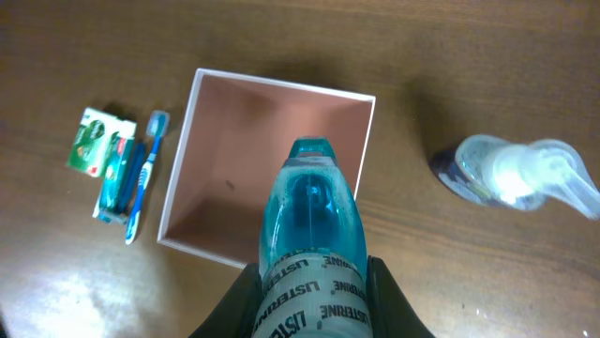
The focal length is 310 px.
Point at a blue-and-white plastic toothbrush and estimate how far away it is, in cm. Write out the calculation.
Location: (159, 118)
Edge pixels: (125, 235), (161, 111)
Span in pixels = √((161 − 125)² + (235 − 111)²) = 129 px
Physical span ≈ 18.0 cm
Distance = focal length × physical span / span in pixels = 310 × 18.0 / 129 = 43.3 cm
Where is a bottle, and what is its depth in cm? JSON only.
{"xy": [499, 173], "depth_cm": 24.1}
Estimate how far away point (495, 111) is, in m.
0.36
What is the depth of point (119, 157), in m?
0.42
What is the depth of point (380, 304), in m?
0.07
